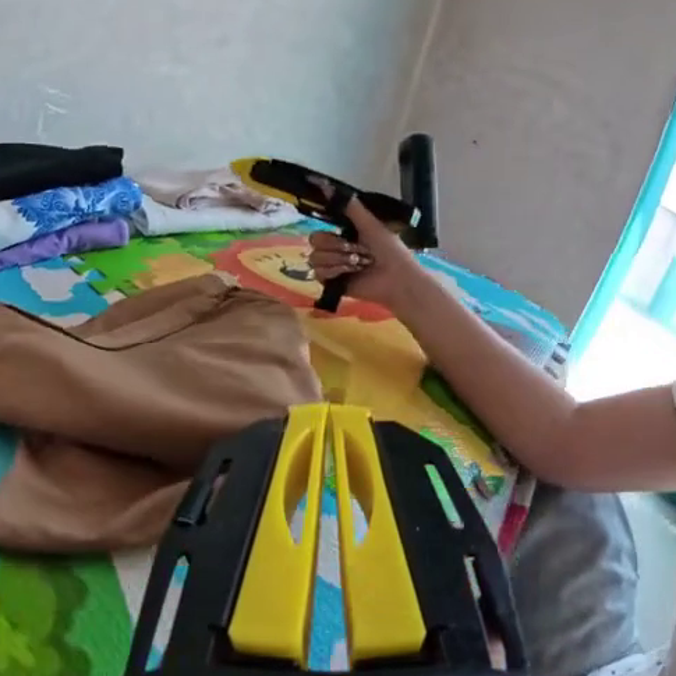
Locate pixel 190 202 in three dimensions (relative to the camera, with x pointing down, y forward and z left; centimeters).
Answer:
(-28.6, 76.5, 30.2)

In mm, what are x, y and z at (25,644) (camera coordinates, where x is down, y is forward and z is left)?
(160, 129, 175)

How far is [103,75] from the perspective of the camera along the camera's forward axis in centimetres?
76.5

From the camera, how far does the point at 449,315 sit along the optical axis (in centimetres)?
40.4

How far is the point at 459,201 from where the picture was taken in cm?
179.6

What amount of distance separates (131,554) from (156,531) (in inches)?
0.90

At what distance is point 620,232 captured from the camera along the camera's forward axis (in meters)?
1.438

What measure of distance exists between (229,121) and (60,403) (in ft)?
3.828

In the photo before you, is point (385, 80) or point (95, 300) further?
point (385, 80)

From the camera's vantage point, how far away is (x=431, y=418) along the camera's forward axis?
0.394 m

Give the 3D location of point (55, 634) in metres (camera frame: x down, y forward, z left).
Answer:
(0.158, 0.141, 0.161)

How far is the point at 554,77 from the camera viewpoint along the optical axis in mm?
1397

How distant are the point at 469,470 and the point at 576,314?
5.346 feet

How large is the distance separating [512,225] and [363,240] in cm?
155.5

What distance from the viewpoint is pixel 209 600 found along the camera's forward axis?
0.193ft

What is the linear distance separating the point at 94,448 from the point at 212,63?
116.3cm

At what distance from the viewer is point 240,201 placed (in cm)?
83.2

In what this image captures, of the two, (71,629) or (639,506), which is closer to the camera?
(71,629)

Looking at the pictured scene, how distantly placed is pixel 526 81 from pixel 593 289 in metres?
0.986

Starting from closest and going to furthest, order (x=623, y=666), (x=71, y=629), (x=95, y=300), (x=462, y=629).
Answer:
(x=462, y=629) < (x=71, y=629) < (x=623, y=666) < (x=95, y=300)

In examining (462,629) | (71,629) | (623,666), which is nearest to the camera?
(462,629)

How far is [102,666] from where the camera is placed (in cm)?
13.7

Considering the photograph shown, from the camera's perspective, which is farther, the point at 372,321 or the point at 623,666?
the point at 372,321
